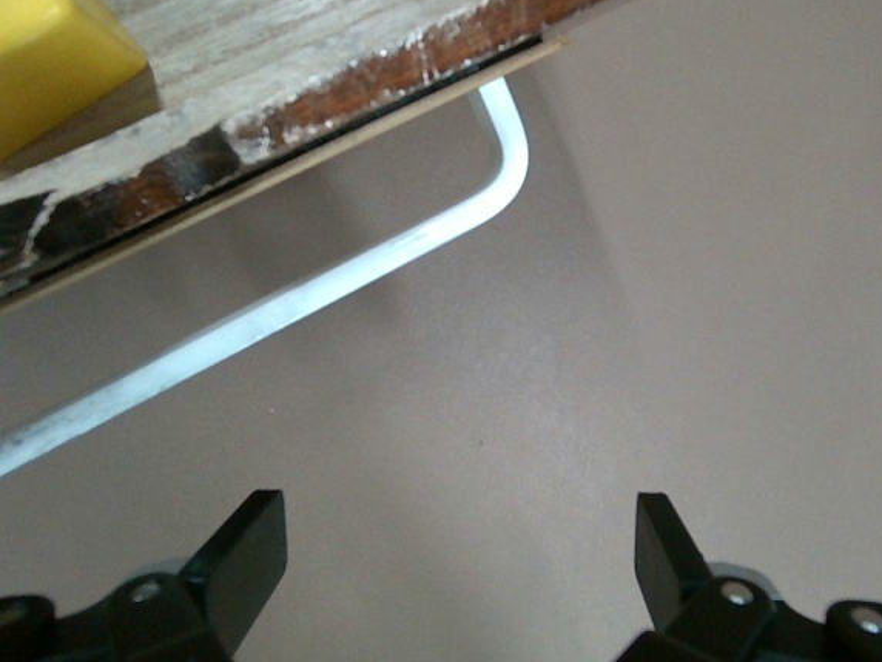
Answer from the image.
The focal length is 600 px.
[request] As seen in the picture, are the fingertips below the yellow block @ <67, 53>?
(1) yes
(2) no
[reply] 1
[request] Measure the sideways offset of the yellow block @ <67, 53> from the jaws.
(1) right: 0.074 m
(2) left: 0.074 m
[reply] 2
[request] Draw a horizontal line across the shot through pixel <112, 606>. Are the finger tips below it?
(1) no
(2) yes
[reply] 1
